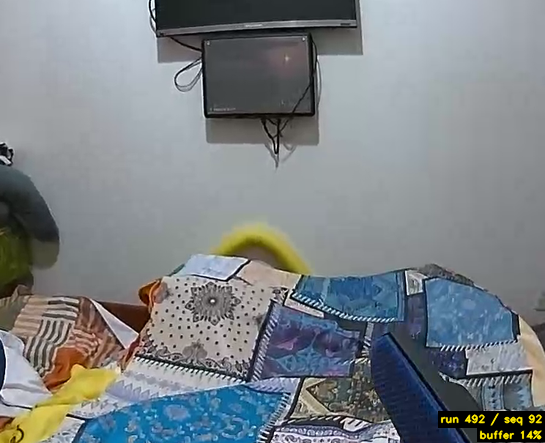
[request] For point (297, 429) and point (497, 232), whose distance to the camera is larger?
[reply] Point (497, 232)
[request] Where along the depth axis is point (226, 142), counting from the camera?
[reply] 1.67 metres
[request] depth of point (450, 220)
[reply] 1.64 metres
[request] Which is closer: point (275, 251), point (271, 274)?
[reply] Point (271, 274)
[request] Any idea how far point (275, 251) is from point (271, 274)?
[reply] 0.66 metres
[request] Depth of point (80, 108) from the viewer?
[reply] 1.70 metres
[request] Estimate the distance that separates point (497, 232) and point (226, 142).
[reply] 1.11 metres
